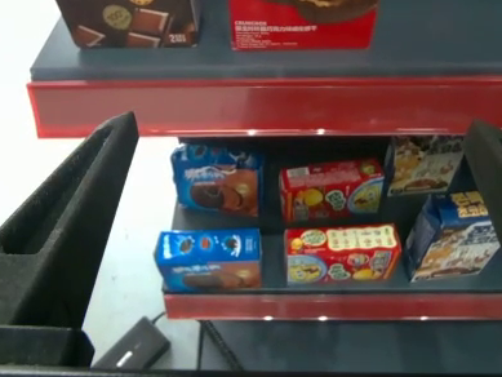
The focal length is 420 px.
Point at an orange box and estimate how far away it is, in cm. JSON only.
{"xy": [334, 253], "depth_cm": 52.9}
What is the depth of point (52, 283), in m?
0.079
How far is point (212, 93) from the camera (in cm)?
26.1
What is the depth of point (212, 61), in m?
0.267
